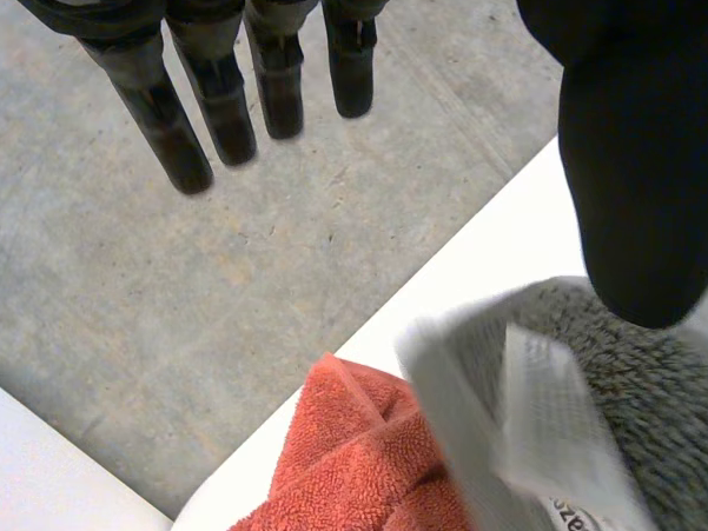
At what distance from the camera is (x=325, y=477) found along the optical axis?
19.6 cm

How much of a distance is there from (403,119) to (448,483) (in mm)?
432

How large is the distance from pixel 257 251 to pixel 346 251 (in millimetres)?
101

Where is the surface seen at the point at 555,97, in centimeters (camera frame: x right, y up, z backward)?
(24.2, 20.3, -55.2)

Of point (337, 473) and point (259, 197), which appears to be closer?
point (337, 473)

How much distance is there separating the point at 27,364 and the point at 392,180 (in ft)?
1.468

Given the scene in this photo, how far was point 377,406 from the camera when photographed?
27.4 cm

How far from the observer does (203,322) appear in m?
0.520

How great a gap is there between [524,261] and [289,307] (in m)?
0.279

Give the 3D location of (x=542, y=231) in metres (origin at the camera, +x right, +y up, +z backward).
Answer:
(0.152, 0.027, -0.369)

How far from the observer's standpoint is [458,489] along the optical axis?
0.170 meters

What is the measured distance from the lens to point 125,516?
0.471m

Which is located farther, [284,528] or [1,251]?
[1,251]

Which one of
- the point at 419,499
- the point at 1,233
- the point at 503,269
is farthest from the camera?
the point at 1,233

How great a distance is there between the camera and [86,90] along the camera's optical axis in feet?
1.565

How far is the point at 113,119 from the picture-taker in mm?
483

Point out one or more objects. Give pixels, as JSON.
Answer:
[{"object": "white label", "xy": [549, 433]}]

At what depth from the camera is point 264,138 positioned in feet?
1.666
